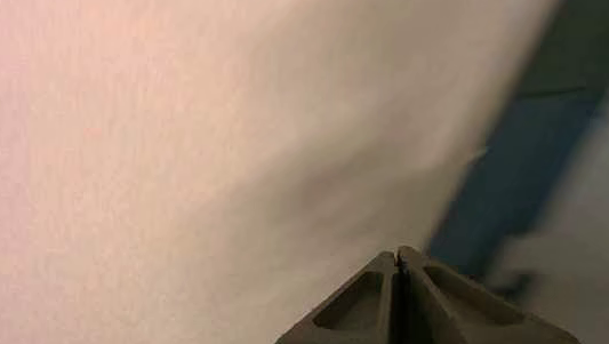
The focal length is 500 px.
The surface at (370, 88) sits 0.204m from the camera.
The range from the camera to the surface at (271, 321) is 0.225m.
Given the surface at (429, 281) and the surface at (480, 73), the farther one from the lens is the surface at (480, 73).
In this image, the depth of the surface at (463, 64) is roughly 0.196m.
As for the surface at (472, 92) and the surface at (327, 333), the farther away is the surface at (472, 92).
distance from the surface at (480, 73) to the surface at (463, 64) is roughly 0.008m
